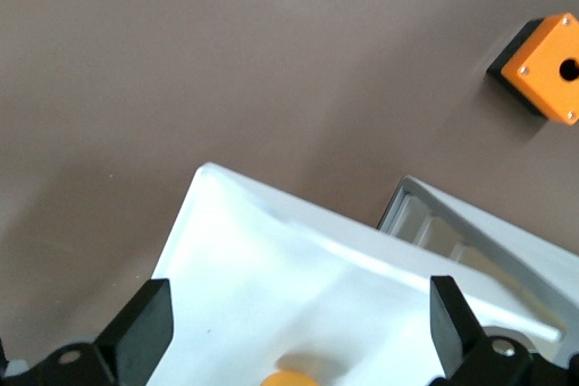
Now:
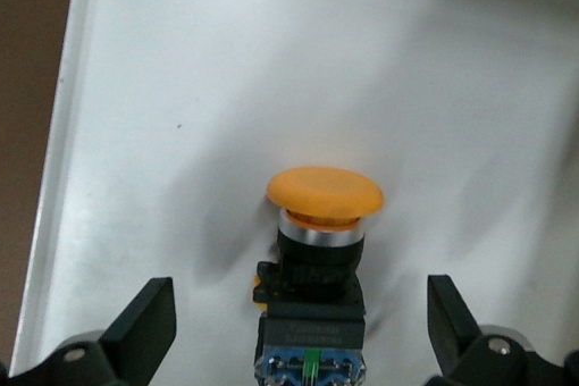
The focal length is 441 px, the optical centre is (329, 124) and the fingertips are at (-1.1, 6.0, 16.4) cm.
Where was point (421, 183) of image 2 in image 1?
[361, 385]
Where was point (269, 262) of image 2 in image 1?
out of view
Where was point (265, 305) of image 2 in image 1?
out of view
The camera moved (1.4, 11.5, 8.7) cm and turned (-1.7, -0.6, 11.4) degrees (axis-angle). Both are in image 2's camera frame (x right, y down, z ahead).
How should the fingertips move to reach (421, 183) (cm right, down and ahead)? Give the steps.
Same point in image 1: (361, 385)
Lens distortion: small
Without the rotation = (361, 385) rotated by (1.7, 0.6, -11.4) degrees = (414, 356)
Parallax in y = 356 - 183 = 173 px
Pixels from centre = 356 - 124 = 232 px
Depth = (focal length * move down - pixels from centre * move ahead) / parallax = (441 * 11.5 - 232 * 8.7) / 173 = (5071.5 - 2018.4) / 173 = 3053.1 / 173 = 17.6 cm
Right of the camera = (x - centre x) * depth / focal length = (421 - 329) * 17.6 / 441 = 3.7 cm
Down from the camera = (y - centre y) * depth / focal length = (183 - 124) * 17.6 / 441 = 2.4 cm
Offset = (right, down, depth) - fingertips = (3.7, 2.4, 17.6) - (-1.1, 6.0, 16.4) = (4.8, -3.6, 1.2) cm
Between the fingers? no
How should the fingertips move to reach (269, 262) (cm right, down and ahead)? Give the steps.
Same point in image 1: out of view, so can't triangulate
Depth: about 16.1 cm
Right of the camera = (x - centre x) * depth / focal length = (269 - 329) * 16.1 / 441 = -2.2 cm
Down from the camera = (y - centre y) * depth / focal length = (262 - 124) * 16.1 / 441 = 5.0 cm
Offset = (right, down, depth) - fingertips = (-2.2, 5.0, 16.1) - (-1.1, 6.0, 16.4) = (-1.1, -1.0, -0.3) cm
Between the fingers? yes
